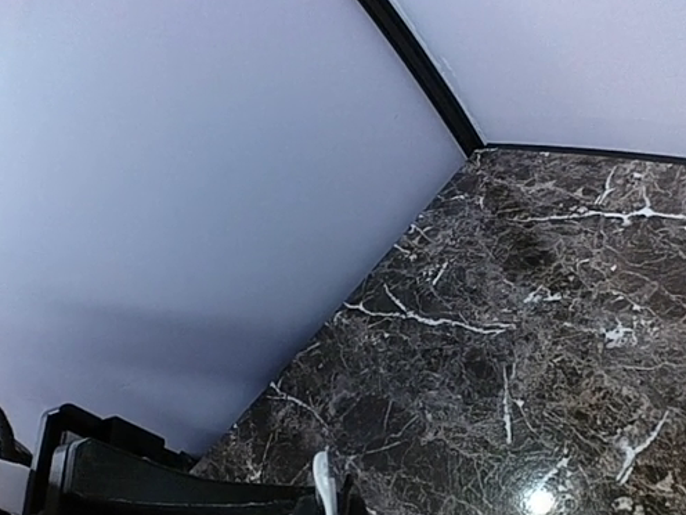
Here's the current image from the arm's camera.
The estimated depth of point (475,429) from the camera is 16.5 in.
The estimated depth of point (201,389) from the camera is 26.5 in.
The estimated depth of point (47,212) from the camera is 20.8 in.
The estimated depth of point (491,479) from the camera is 14.6 in.
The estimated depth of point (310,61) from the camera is 26.3 in.
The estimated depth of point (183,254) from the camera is 24.8 in.
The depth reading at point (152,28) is 21.6 in.
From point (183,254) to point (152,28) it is 12.4 in.
